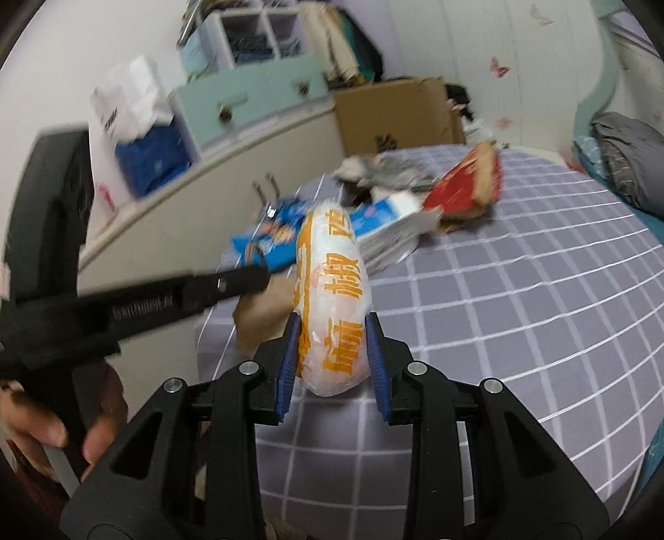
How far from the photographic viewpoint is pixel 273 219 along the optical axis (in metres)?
0.339

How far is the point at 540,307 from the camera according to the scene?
14.0 centimetres

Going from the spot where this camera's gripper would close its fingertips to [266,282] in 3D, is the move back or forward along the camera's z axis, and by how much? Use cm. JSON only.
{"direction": "forward", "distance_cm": 2.9}

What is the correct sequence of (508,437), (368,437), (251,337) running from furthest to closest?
(251,337), (368,437), (508,437)

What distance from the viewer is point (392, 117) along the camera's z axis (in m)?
0.919

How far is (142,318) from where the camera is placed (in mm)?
61

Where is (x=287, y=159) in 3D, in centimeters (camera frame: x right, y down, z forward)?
(-17.3, -37.0, 91.8)

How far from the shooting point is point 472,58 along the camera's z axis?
3.258 ft

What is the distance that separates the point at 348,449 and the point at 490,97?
1725 millimetres

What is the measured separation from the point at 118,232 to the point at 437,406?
0.740 m

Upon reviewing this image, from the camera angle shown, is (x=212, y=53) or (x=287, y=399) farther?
(x=212, y=53)

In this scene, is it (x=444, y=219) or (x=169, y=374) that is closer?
(x=444, y=219)

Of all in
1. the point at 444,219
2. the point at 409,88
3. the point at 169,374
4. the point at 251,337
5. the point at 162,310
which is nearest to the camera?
the point at 162,310

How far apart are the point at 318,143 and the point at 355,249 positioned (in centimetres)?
101.8

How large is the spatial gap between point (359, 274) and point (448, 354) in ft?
0.267

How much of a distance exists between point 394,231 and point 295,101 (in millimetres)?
1047

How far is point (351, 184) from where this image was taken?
0.299m

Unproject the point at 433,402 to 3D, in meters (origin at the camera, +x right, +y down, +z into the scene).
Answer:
(0.029, 0.042, 0.061)

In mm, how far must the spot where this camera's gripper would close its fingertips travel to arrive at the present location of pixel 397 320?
65

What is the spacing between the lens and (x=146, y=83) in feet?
1.720

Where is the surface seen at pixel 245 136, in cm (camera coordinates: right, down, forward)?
(-33.5, -45.5, 85.6)

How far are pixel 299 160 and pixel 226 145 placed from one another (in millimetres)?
295

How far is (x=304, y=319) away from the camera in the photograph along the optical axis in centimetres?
11.6

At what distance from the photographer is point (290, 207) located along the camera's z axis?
0.321 metres

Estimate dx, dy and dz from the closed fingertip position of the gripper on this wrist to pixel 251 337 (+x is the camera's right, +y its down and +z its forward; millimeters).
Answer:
(-55, 16, 27)

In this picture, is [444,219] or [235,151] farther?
[235,151]

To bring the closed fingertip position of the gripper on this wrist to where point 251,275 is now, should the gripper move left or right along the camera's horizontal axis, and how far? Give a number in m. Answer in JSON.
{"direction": "left", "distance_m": 0.049}
